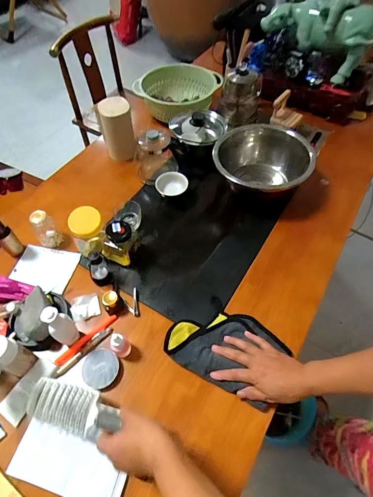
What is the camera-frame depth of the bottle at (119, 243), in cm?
70.2
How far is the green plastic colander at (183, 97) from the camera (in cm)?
101.6
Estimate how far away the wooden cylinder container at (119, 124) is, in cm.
86.0
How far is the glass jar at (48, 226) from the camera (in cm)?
73.4
